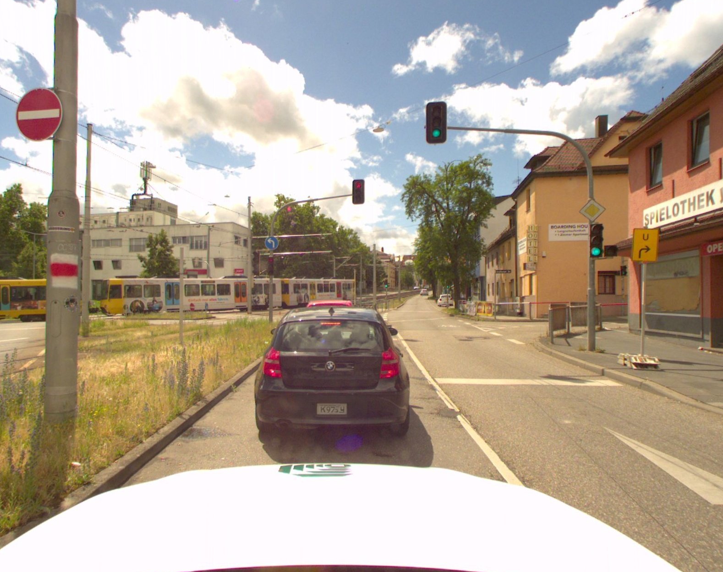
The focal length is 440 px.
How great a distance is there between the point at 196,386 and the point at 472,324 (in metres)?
20.6

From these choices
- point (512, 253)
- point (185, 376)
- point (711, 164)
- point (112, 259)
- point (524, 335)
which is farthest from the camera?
point (112, 259)

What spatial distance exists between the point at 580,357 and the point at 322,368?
26.1 feet

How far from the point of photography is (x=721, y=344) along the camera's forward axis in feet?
39.7

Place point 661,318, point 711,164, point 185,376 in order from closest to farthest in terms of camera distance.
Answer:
point 185,376 → point 711,164 → point 661,318

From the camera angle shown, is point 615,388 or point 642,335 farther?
point 642,335

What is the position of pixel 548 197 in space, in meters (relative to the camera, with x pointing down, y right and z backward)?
(-5.15, 10.72, -27.88)

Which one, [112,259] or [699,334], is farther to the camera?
[112,259]

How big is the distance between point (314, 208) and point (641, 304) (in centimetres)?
6654

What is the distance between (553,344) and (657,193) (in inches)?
235

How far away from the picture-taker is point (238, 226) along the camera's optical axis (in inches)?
2740

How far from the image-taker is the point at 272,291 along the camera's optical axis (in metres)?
49.7

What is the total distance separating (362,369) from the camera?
4.47 m

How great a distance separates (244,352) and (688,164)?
42.1 feet

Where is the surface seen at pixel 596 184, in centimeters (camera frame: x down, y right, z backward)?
(-573, 1326, -2767)

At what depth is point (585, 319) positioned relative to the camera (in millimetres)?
17684

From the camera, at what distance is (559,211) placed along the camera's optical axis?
27.8 meters

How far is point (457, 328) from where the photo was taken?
21.5m

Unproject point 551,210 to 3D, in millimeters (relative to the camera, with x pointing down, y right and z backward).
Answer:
(-4337, 10919, -27810)

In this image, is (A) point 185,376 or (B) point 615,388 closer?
(A) point 185,376

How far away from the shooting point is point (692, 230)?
1145 cm

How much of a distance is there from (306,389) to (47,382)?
2.95 metres

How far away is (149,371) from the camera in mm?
7397
